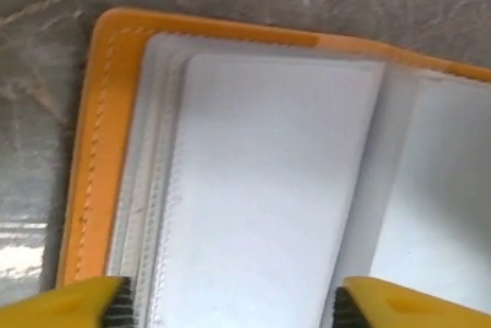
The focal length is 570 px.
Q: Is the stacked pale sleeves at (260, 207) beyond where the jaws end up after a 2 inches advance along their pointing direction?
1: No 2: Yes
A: 1
